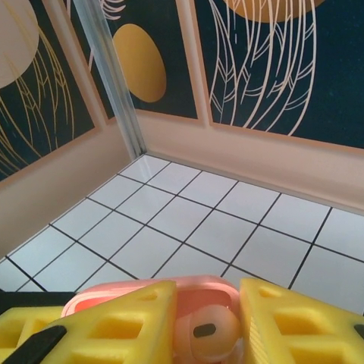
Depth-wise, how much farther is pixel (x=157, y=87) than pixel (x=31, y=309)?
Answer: 59.2 centimetres
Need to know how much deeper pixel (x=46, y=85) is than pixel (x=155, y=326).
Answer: 60.1 centimetres
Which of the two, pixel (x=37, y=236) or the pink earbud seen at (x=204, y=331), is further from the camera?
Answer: pixel (x=37, y=236)
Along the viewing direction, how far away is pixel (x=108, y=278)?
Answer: 51.8 centimetres
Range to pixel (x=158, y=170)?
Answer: 75.6 centimetres
